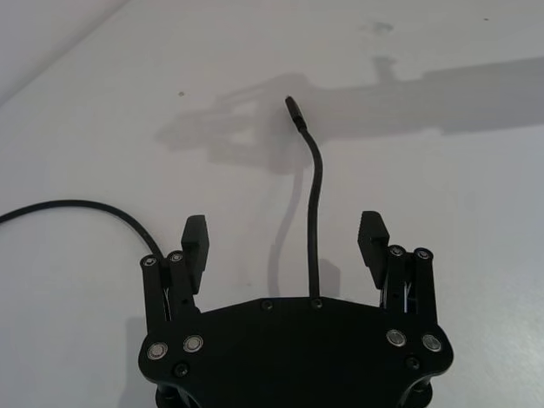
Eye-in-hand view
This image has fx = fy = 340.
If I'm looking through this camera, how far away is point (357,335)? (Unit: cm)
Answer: Its depth is about 9.8 centimeters.
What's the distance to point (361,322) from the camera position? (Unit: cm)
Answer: Its depth is about 10.2 centimeters.
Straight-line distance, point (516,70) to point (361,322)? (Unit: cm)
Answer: Estimated: 36.5 centimeters.
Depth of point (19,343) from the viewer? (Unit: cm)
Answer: The camera is 20.8 centimeters from point (19,343).
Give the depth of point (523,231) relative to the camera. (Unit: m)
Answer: Point (523,231) sits about 0.233 meters away.
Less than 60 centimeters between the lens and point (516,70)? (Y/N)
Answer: Y.
